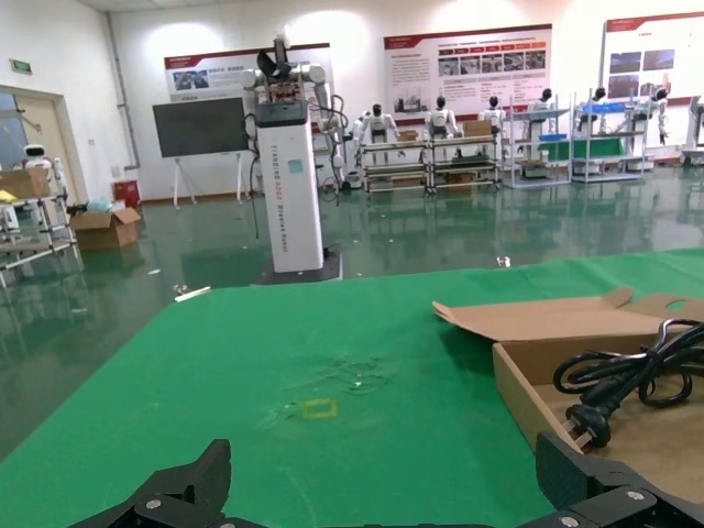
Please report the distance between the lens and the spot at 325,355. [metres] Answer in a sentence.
From the lens, the spot at 325,355 is about 0.625 m away.

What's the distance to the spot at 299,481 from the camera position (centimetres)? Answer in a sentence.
Along the camera's viewing axis, the spot at 299,481 is 40.2 cm out.

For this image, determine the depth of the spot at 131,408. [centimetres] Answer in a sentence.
The distance from the camera to the spot at 131,408 is 53.7 cm.

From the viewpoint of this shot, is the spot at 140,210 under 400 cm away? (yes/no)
No.

